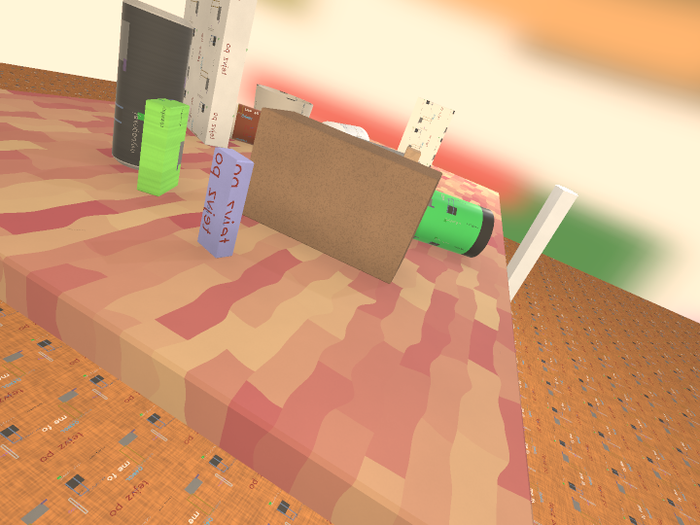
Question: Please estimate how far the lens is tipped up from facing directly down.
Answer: 66 deg

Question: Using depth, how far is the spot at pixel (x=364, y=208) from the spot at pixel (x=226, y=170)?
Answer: 4 in

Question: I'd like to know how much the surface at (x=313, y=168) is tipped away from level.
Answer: 90 deg

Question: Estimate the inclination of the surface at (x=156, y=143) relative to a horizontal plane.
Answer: 90 deg

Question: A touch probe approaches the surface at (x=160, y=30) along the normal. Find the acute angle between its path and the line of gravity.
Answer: 90 deg

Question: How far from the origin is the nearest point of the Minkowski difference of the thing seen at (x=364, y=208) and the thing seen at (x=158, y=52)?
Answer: 4 in

